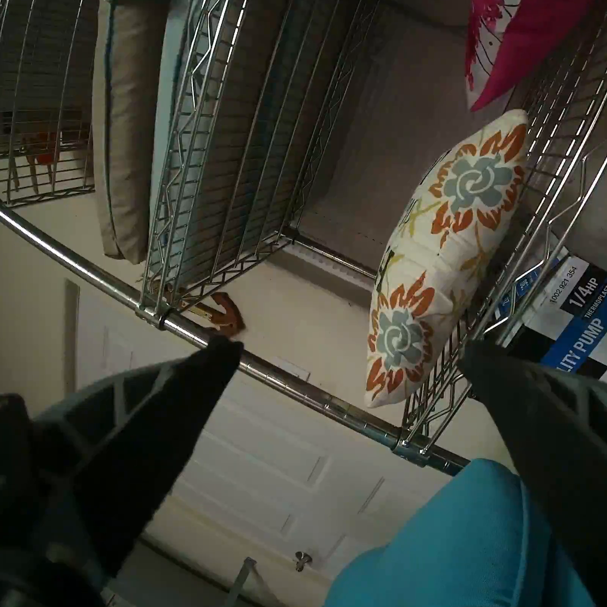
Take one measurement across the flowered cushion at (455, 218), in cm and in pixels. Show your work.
Physical size ≈ 31.1 cm
Opposite edges: (365, 395), (511, 110)
Apparent size = √((511 - 365)² + (395 - 110)²) = 320 px
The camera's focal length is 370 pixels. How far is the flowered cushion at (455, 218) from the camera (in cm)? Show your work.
Distance = focal length × physical size / apparent size = 370 × 31.1 / 320 = 36.0 cm
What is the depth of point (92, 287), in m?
1.191
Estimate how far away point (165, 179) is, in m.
0.385
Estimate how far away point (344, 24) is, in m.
0.630
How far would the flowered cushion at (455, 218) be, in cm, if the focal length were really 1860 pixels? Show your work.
Distance = focal length × physical size / apparent size = 1860 × 31.1 / 320 = 180.8 cm
